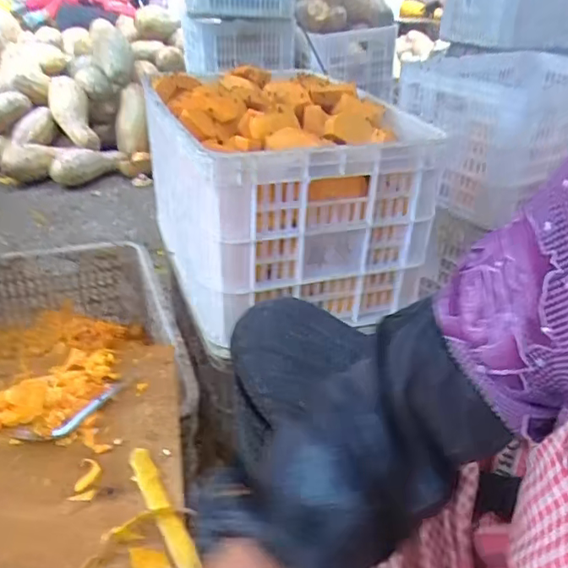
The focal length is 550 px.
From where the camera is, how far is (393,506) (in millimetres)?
310

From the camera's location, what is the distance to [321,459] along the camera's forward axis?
31.4 centimetres

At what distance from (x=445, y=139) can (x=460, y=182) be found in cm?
12.0

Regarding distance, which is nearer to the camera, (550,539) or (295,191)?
(550,539)

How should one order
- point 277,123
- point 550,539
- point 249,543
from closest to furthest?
point 550,539 → point 249,543 → point 277,123

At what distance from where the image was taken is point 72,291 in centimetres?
108.8

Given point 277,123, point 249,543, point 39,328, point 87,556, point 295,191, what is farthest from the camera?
point 39,328

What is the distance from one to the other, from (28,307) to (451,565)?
92.8cm

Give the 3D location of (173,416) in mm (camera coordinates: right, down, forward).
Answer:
(-131, 157, 652)

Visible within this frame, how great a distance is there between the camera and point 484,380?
10.97 inches

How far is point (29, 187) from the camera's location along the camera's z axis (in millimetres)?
1997

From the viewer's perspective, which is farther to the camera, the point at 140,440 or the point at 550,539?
the point at 140,440

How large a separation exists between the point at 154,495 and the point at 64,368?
0.782 feet

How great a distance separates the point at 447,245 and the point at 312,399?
0.900 meters

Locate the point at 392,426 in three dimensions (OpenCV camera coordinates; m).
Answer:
(0.062, 0.081, 0.313)

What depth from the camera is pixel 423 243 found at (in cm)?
80.6

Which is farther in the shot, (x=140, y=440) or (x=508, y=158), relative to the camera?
(x=508, y=158)

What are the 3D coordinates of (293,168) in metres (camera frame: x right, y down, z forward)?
(0.012, -0.142, 0.674)

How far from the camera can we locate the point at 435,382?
0.301 m

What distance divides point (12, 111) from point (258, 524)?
6.759 feet

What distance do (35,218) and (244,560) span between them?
169.6 centimetres

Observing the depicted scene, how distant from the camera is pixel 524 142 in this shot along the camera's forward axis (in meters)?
1.131

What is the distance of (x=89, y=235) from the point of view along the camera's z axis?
1.692 meters
